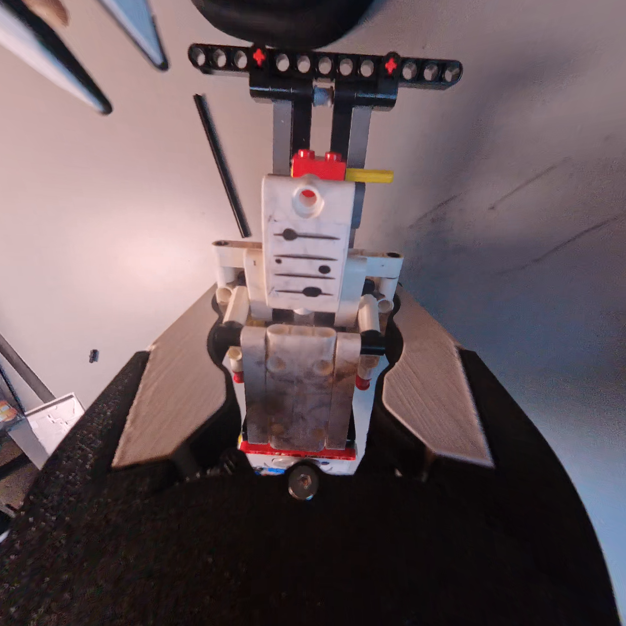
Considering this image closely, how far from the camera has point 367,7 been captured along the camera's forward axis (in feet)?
0.45

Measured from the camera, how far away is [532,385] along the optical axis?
165mm

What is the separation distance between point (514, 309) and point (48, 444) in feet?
1.81

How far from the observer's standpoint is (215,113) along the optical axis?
17.9 centimetres

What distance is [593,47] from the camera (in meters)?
0.12

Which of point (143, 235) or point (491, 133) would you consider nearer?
point (491, 133)

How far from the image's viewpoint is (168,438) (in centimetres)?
6.3

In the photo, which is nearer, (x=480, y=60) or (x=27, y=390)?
(x=480, y=60)

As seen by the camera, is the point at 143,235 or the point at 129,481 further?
the point at 143,235

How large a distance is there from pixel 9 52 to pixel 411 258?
14.14 inches

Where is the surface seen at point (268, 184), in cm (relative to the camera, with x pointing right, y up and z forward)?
(-1.4, 3.9, 8.2)

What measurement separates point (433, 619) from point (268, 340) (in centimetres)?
7.1

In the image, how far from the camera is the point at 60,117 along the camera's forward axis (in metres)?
0.22

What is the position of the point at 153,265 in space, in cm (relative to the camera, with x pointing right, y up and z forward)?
(-13.8, 4.1, 23.2)

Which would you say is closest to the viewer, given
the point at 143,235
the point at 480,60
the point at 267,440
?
the point at 267,440

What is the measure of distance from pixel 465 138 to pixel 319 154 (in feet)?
0.26

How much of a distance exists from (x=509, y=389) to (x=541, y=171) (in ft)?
0.41

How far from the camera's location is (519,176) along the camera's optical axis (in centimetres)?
13.9

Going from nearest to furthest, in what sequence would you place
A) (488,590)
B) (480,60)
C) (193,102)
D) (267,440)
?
(488,590) → (267,440) → (480,60) → (193,102)

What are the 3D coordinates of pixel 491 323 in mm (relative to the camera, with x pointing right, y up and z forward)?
(106, -6, 162)

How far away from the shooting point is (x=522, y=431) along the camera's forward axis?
0.219 feet

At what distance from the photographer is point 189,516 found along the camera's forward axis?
47mm

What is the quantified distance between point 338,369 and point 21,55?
0.17 m
